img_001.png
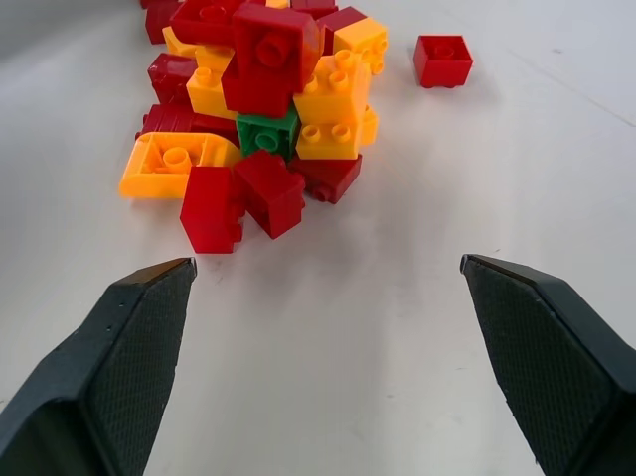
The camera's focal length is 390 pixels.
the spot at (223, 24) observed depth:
0.167 metres
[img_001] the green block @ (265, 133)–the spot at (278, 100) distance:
0.017 metres
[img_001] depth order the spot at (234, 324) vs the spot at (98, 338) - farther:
The spot at (234, 324)
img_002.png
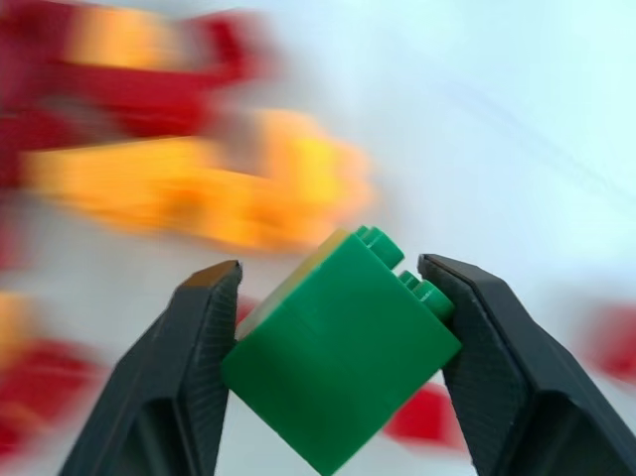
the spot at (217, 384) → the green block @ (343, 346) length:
0.026 metres
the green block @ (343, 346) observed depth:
0.079 metres
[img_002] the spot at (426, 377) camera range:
0.079 metres
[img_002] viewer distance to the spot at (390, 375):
0.079 metres
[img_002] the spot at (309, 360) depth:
0.079 metres
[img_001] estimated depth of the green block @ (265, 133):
0.180 metres
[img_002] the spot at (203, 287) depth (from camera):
0.081 metres
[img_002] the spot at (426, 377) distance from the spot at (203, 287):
0.049 metres
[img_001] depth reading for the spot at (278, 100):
0.171 metres
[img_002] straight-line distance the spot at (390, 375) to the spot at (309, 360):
0.017 metres
